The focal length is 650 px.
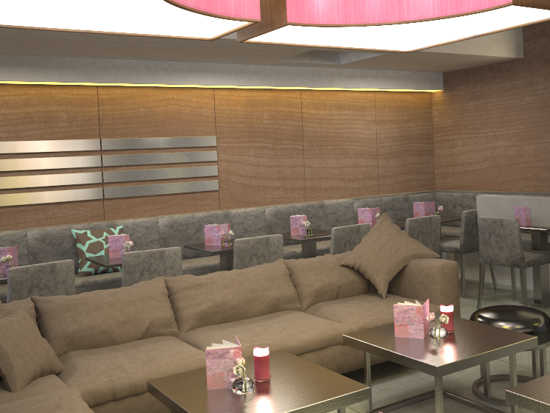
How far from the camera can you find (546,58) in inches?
240

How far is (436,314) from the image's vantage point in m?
3.58

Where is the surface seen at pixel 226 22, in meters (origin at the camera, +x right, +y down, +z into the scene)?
(-0.21, -0.79, 2.78)

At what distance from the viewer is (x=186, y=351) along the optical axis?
318 centimetres

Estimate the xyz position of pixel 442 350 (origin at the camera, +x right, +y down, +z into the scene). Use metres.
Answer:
(0.75, 0.65, 2.94)

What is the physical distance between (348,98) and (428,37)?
11.3 feet

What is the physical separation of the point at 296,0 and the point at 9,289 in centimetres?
229

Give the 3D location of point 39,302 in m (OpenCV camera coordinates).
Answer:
(-1.18, 0.48, 3.34)

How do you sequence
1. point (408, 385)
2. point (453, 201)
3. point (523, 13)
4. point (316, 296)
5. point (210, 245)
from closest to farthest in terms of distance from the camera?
point (523, 13), point (408, 385), point (316, 296), point (210, 245), point (453, 201)

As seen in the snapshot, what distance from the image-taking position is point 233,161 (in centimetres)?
614

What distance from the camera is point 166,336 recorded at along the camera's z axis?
351cm

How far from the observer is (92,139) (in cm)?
544

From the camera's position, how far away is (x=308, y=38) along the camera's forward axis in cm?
325

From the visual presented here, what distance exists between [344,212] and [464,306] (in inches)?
65.7

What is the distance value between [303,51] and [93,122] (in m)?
1.85

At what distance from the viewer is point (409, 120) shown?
727cm

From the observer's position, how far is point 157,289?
3593mm

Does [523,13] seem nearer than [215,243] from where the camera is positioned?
Yes

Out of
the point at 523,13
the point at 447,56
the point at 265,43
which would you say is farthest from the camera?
the point at 447,56

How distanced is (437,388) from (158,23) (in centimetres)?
197

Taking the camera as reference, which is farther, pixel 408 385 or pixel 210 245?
pixel 210 245

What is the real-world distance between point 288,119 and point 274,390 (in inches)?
164

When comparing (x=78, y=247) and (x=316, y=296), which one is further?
(x=78, y=247)
